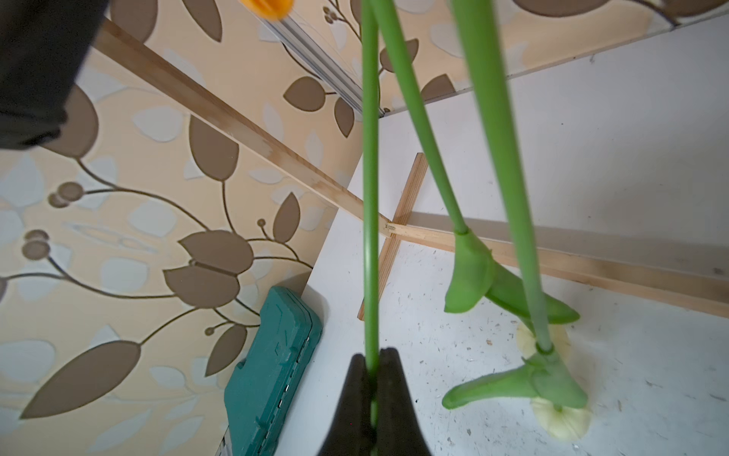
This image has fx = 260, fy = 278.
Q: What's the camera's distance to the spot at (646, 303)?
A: around 196 mm
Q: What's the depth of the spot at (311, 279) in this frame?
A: around 574 mm
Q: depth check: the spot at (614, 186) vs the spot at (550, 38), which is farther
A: the spot at (550, 38)
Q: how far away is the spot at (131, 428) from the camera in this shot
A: around 485 mm
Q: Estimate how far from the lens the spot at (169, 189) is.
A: around 461 mm
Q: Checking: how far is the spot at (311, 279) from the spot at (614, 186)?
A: around 515 mm
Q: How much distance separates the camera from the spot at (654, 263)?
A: around 201 mm
